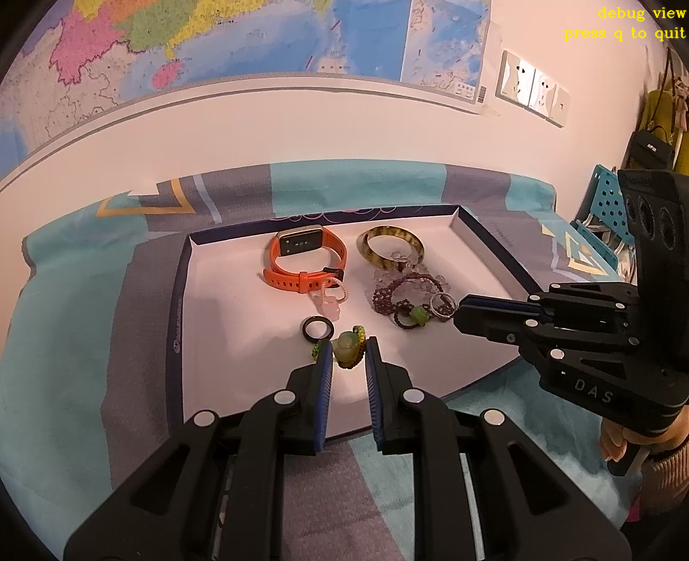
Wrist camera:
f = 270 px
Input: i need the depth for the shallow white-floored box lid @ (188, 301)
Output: 176 mm
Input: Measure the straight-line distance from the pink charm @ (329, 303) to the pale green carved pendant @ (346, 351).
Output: 74 mm
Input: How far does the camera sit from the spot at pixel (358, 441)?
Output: 132 mm
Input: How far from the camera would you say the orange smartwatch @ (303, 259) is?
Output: 234 mm
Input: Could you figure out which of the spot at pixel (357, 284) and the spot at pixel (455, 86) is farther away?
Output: The spot at pixel (455, 86)
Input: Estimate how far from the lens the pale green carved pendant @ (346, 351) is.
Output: 120 mm
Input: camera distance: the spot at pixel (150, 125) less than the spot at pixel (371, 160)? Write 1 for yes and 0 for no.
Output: 1
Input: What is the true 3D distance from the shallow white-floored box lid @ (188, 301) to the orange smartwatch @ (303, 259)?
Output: 106 mm
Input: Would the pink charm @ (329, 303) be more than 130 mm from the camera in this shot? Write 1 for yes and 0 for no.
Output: 1
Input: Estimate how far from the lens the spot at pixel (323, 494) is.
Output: 108 mm
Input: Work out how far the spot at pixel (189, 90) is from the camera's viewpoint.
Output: 191 mm
